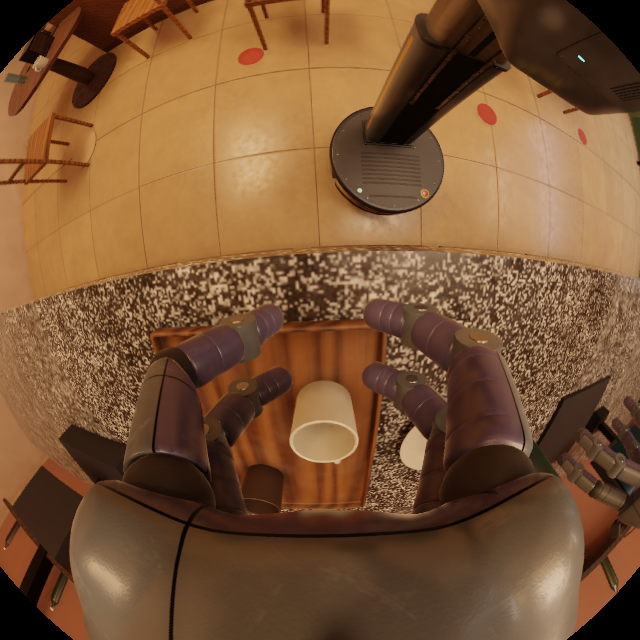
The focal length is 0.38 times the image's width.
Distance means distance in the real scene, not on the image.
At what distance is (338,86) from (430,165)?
781mm

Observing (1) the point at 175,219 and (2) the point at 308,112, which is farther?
(1) the point at 175,219

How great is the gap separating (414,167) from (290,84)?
94.5 cm

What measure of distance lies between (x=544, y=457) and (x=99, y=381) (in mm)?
1127

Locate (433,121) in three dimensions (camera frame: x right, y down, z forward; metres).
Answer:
(0.418, -0.731, 0.616)

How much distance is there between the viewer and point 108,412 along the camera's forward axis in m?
0.434

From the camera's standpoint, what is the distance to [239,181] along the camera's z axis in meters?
1.229

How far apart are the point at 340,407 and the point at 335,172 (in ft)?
3.498

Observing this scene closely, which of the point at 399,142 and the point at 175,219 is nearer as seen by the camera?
the point at 399,142

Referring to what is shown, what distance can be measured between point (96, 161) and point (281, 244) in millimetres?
1827

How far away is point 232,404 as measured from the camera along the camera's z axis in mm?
121

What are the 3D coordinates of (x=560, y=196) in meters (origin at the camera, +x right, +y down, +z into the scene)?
(2.005, -1.030, 1.117)

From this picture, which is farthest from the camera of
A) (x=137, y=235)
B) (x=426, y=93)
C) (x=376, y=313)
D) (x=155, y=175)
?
(x=137, y=235)

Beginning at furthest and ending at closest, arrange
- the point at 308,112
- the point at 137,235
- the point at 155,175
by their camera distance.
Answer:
the point at 137,235, the point at 155,175, the point at 308,112

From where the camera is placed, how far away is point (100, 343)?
0.356 meters

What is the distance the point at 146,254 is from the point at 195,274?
1.555 meters

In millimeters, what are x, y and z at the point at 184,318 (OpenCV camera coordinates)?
(-207, -2, 333)

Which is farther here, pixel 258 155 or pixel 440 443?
pixel 258 155

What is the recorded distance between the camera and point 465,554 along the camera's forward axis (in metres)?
0.017

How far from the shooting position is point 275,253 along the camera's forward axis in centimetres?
33.1

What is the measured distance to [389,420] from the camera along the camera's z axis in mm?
401

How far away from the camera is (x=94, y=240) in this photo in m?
1.312

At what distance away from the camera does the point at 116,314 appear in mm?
332
